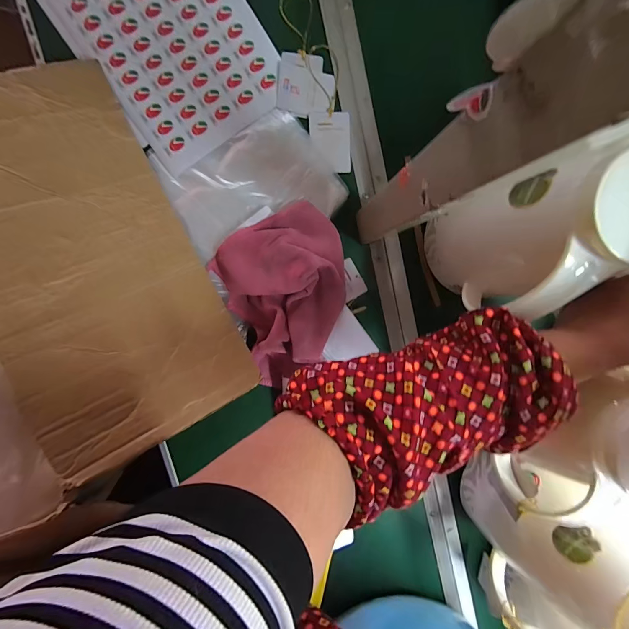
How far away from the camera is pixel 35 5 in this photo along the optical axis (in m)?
0.37

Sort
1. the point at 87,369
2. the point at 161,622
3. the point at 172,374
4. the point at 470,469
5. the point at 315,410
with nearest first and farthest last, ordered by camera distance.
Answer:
1. the point at 161,622
2. the point at 315,410
3. the point at 87,369
4. the point at 172,374
5. the point at 470,469

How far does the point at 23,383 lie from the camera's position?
0.30m

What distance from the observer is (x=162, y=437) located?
34.7 centimetres

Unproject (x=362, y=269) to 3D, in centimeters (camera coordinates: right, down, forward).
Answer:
(6.6, -6.2, 44.0)

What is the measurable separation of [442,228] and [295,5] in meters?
0.33

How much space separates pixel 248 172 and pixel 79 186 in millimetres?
189

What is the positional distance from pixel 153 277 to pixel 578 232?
1.360 feet

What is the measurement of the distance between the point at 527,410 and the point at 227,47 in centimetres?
49.9

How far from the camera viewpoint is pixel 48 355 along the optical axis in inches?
12.38

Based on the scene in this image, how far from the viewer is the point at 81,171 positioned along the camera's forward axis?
36.4 centimetres

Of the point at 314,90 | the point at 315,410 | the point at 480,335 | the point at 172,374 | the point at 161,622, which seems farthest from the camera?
the point at 314,90

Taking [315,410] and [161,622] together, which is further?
[315,410]

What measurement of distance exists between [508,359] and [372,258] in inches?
9.05

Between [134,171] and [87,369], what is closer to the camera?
[87,369]

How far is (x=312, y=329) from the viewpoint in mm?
406

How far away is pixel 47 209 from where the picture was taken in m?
0.34

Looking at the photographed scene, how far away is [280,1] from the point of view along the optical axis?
389 millimetres

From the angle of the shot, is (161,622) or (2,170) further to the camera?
(2,170)

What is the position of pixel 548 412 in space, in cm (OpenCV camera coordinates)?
(16.6, 7.0, 22.8)

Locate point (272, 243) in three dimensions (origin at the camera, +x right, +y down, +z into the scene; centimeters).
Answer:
(-5.1, -8.6, 39.2)

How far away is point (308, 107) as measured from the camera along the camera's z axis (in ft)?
1.33

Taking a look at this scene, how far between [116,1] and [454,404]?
0.56 m
